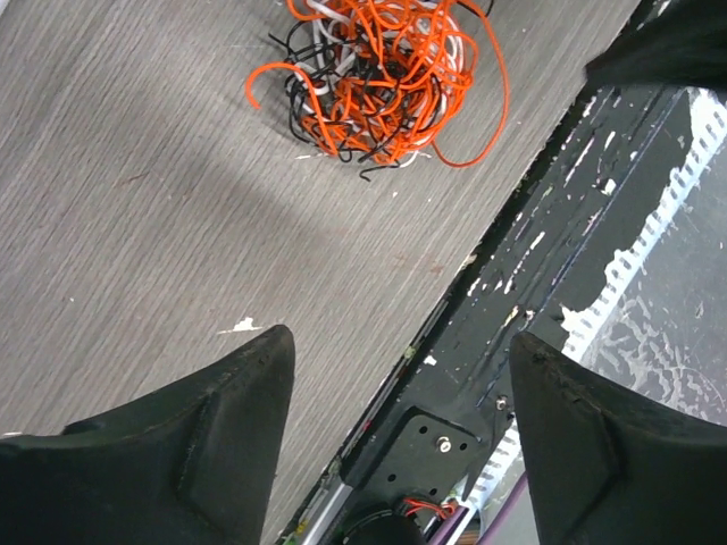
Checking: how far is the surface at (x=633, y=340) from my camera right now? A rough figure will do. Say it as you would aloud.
Three hundred eighty-nine millimetres

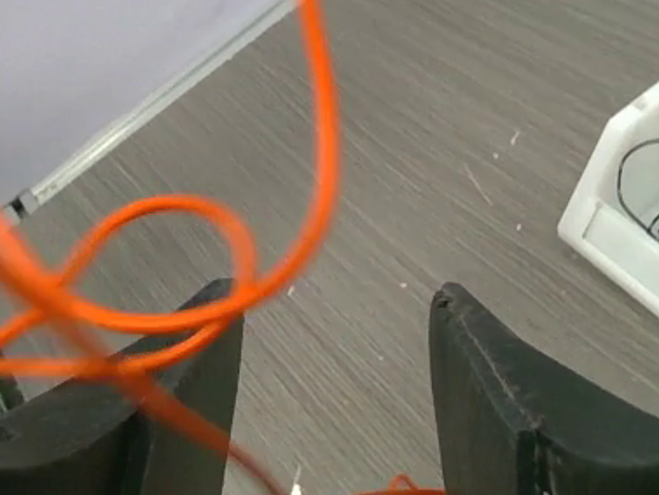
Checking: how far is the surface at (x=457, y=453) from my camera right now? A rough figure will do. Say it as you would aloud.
One hundred nine millimetres

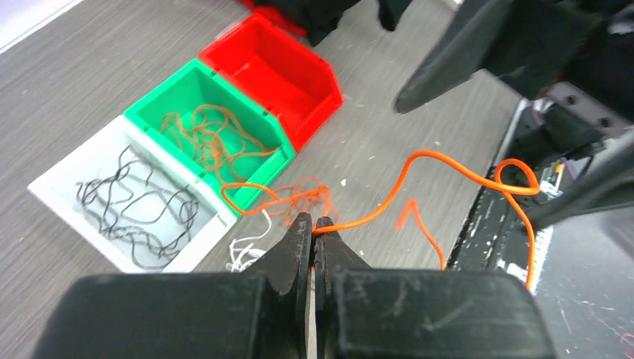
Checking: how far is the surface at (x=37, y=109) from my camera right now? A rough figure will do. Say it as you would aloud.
Four hundred forty-one millimetres

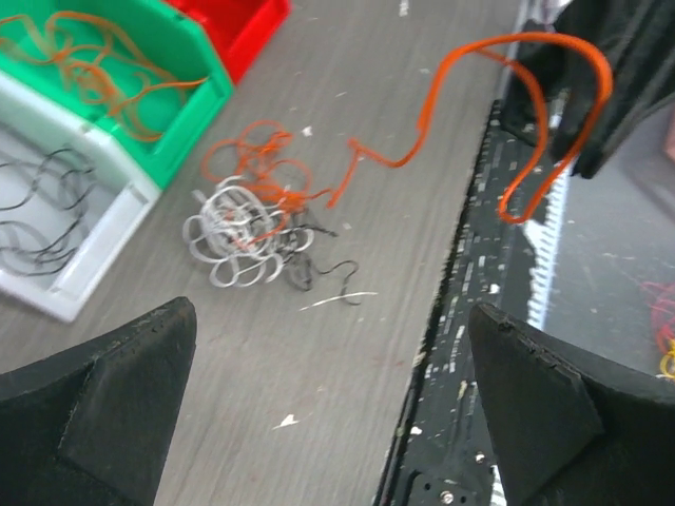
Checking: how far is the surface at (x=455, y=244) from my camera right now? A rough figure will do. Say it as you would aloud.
Five hundred four millimetres

